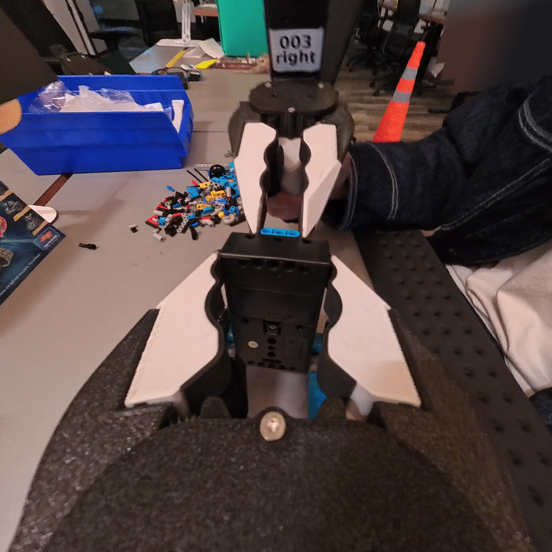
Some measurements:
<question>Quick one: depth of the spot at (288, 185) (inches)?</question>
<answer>8.5 inches or so.</answer>
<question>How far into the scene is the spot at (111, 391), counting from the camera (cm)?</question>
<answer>I'd say 6.2 centimeters.</answer>
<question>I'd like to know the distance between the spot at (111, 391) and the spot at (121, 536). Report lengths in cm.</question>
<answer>Estimated: 3.3 centimeters.</answer>
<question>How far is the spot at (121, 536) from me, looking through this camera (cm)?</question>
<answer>Maybe 3.8 centimeters.</answer>
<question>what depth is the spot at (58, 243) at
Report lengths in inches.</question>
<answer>The depth is 13.0 inches.</answer>
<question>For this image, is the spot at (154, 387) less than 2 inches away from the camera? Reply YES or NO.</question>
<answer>NO.</answer>
